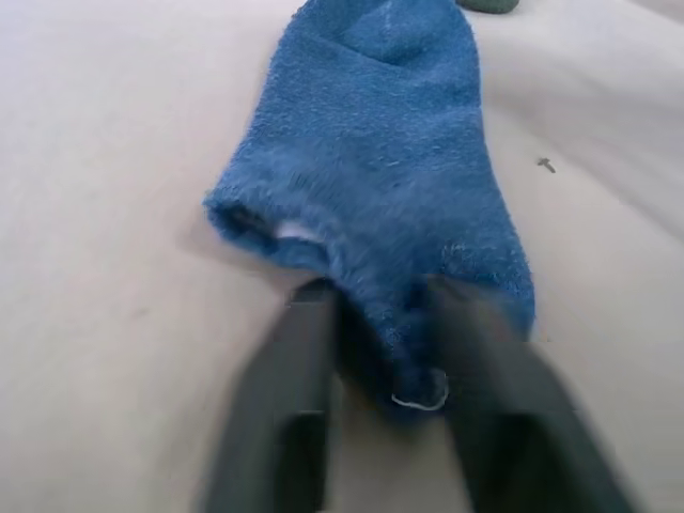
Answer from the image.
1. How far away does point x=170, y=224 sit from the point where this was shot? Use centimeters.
Roughly 10.7cm.
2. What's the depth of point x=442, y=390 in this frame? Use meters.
Roughly 0.083m.
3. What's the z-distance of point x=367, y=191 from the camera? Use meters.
Looks like 0.112m.
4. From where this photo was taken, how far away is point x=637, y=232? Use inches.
It's roughly 5.6in from the lens.
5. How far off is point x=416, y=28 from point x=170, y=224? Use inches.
approx 5.0in
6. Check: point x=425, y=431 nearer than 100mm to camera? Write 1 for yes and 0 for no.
1
